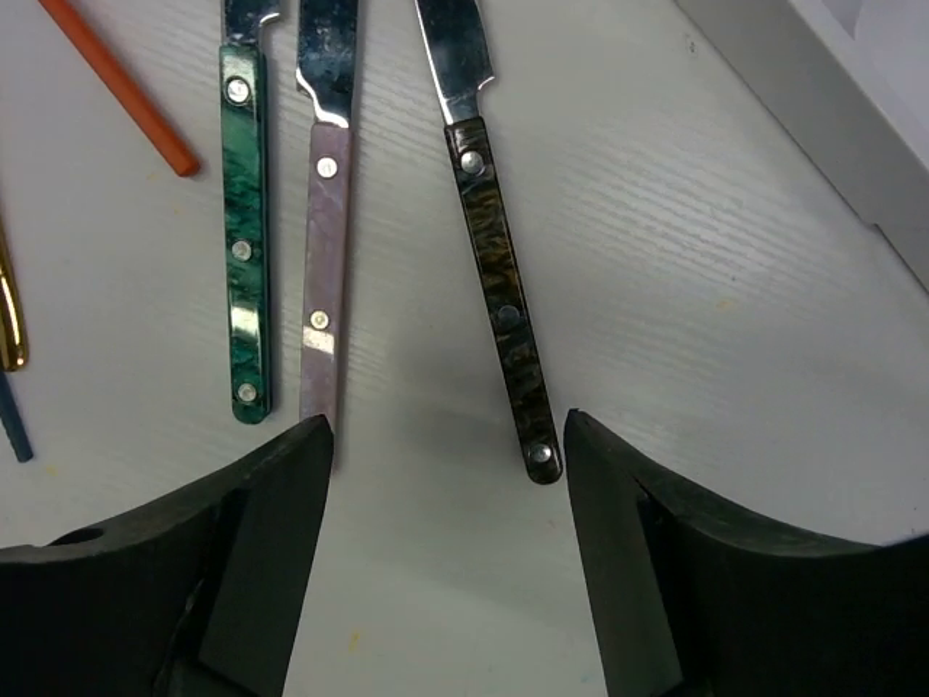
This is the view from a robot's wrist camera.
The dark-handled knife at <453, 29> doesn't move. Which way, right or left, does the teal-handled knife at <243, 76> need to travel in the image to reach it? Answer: right
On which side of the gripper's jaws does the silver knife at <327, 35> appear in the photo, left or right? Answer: left
